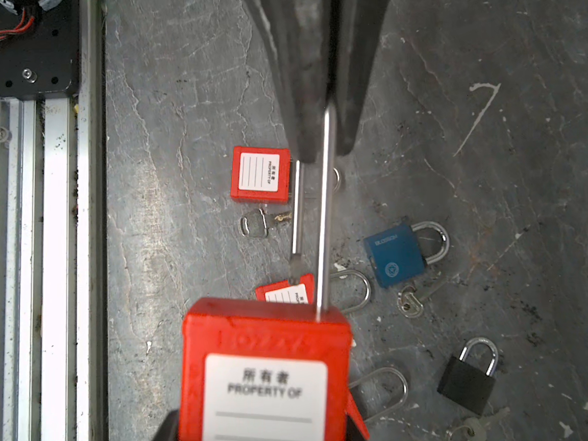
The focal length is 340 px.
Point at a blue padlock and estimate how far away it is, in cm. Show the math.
Position in the image: (397, 259)
Edge pixels: (398, 225), (419, 273)
Size in pixels = √((419 - 398)² + (273 - 225)²) = 52 px
Real size ≈ 3.8 cm
Depth = focal length × real size / size in pixels = 340 × 3.8 / 52 = 24.8 cm
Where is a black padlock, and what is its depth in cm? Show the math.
Position in the image: (465, 386)
Edge pixels: (458, 403), (486, 338)
Size in pixels = √((486 - 458)² + (403 - 338)²) = 71 px
Real size ≈ 5.2 cm
Depth = focal length × real size / size in pixels = 340 × 5.2 / 71 = 24.9 cm
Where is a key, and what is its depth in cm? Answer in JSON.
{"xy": [257, 220], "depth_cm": 28.1}
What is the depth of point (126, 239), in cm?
28.5
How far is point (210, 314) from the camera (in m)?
0.079
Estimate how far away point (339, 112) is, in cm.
8.6
